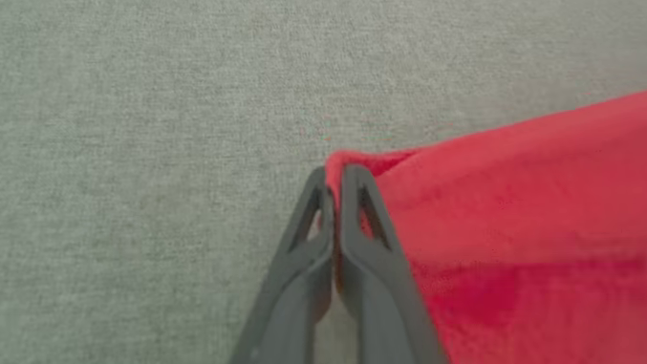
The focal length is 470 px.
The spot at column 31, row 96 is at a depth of 0.165 metres.
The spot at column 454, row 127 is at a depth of 0.184 metres.
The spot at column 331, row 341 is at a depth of 0.123 metres.
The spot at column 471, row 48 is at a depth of 0.219 metres.
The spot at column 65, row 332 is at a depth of 0.121 metres.
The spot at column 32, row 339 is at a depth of 0.119 metres.
